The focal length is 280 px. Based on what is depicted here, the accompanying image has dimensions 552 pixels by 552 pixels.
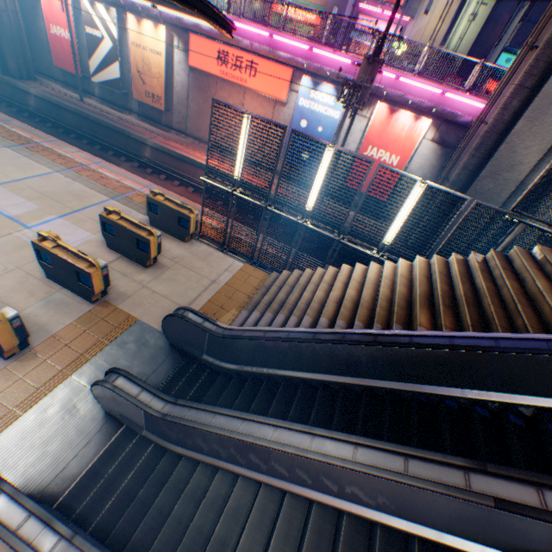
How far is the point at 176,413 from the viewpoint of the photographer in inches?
186

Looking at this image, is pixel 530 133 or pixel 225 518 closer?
pixel 225 518

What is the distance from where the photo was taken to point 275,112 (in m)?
16.5

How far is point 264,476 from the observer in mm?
4184

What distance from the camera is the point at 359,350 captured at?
4.78m

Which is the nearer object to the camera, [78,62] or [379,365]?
[379,365]

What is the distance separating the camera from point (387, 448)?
10.5 ft

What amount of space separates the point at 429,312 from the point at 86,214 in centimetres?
1172

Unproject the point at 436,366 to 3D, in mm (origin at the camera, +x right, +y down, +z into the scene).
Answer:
(2522, 1427, 4328)

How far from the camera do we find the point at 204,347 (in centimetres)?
664

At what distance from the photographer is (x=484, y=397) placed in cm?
421

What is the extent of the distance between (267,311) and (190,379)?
2.66 metres

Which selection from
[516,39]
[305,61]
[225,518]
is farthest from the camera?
[516,39]

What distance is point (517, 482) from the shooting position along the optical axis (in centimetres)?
264

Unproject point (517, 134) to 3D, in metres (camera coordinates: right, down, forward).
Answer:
(9.52, -5.60, 10.90)

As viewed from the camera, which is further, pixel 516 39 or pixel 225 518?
pixel 516 39

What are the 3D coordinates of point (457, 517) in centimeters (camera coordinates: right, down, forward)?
(185, 247, 282)

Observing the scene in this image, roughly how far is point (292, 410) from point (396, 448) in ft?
7.95

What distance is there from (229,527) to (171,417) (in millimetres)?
1784

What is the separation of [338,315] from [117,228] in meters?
7.17

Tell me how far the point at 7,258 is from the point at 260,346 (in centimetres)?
797

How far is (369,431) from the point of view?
454 cm

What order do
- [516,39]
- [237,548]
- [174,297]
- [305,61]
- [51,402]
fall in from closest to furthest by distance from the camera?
[237,548], [51,402], [174,297], [305,61], [516,39]
